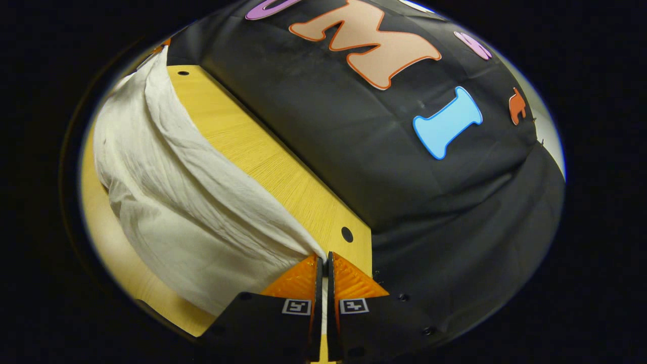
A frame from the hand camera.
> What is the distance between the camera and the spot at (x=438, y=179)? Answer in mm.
456
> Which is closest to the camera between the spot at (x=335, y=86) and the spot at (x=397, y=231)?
spot at (x=335, y=86)
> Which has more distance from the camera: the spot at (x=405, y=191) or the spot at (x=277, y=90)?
spot at (x=405, y=191)
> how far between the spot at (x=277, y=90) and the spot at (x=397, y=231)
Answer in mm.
758
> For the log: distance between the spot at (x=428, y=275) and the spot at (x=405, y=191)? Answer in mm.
503
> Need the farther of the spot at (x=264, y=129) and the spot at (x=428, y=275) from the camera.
spot at (x=428, y=275)
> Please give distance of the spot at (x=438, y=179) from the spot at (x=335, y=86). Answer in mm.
462
